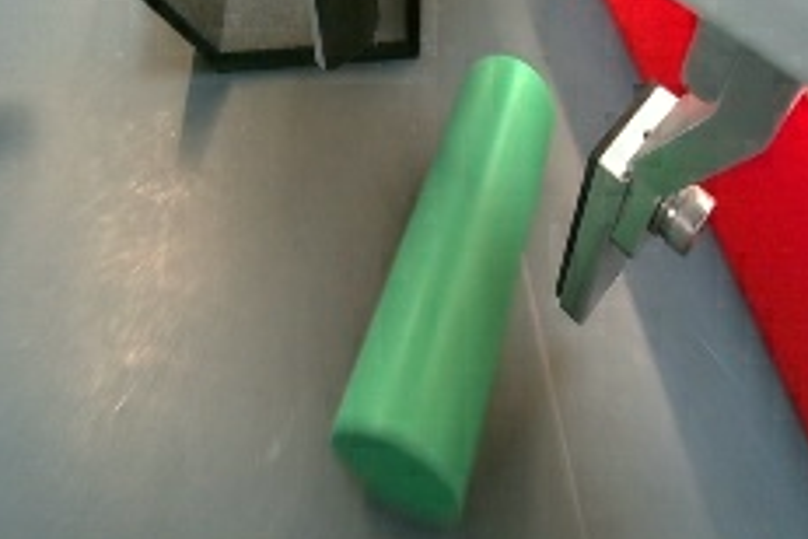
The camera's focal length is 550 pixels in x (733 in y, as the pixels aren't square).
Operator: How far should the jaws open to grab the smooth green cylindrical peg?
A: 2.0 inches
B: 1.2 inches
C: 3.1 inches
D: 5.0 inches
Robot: B
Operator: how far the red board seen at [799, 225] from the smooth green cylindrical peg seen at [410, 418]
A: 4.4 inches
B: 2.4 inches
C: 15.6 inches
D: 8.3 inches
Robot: A
